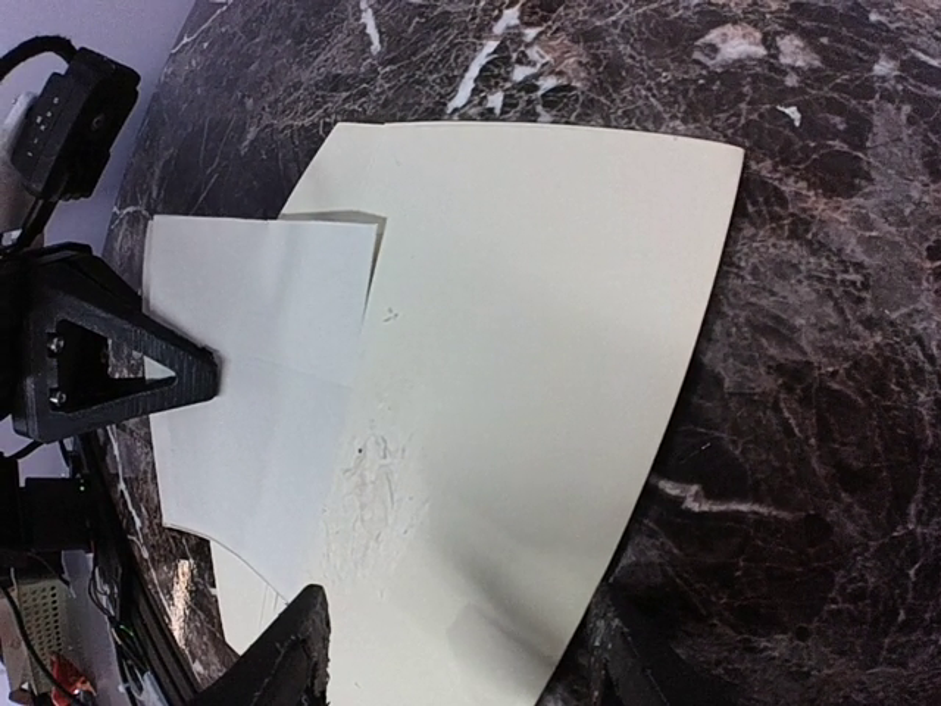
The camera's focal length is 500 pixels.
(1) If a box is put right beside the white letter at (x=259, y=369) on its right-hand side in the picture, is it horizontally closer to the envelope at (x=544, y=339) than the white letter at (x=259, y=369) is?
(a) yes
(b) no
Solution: (a) yes
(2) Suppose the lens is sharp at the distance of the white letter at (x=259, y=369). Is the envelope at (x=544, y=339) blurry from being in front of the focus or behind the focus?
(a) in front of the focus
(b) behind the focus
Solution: (a) in front of the focus
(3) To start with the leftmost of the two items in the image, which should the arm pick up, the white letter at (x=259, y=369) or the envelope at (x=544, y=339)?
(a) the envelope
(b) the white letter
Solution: (b) the white letter
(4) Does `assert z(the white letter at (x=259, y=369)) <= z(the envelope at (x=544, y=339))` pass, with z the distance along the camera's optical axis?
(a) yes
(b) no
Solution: (b) no
